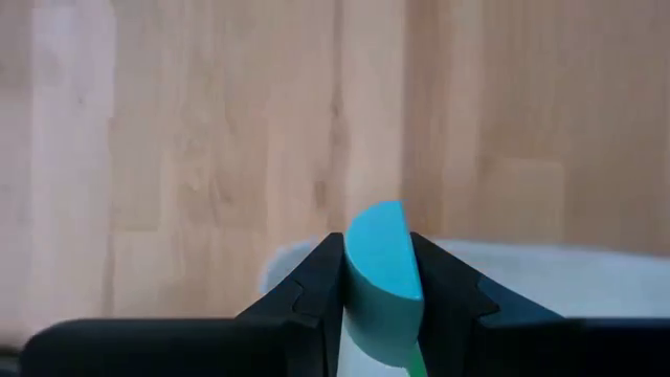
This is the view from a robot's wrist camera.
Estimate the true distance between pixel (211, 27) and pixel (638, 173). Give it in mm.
Close to 289 millimeters.
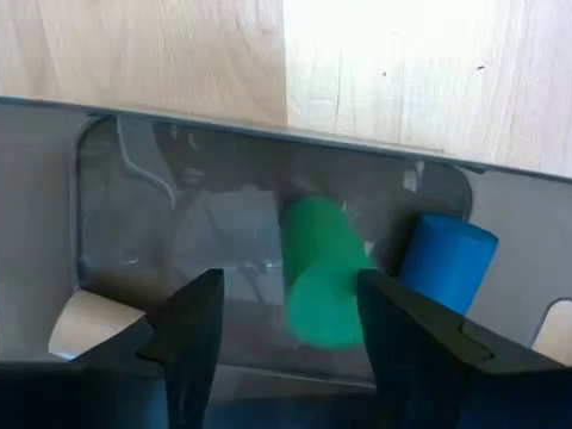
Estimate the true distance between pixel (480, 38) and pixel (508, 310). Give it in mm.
Close to 126 millimeters.
